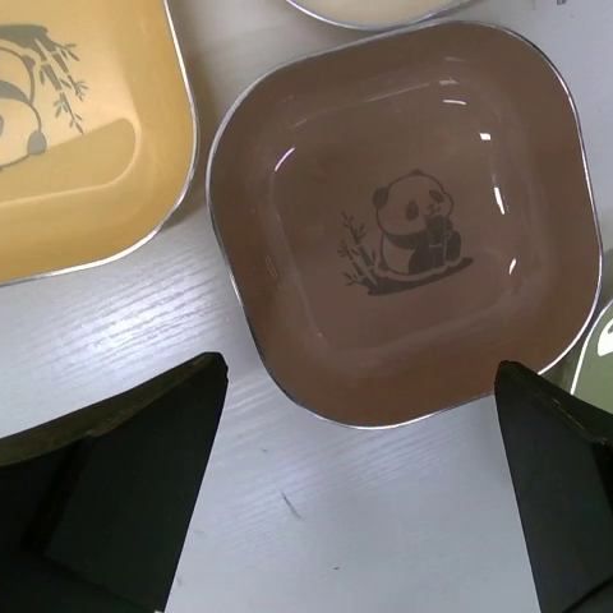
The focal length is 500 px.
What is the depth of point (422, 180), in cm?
22.0
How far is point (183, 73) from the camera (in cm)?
17.3
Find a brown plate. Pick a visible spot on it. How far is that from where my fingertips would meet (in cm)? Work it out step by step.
Where the fingertips would meet: at (357, 367), depth ≈ 14.9 cm
Brown plate: at (401, 204), depth ≈ 22.1 cm
Forward = object depth − fingertip depth = 22.1 − 14.9 = 7.2 cm
Right of the fingertips ≈ 1.6 cm
Down from the fingertips ≈ -6.3 cm
Straight-line distance = √(forward² + right² + down²) = √(7.2² + 1.6² + (-6.3)²) = 9.7 cm
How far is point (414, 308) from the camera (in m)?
0.23
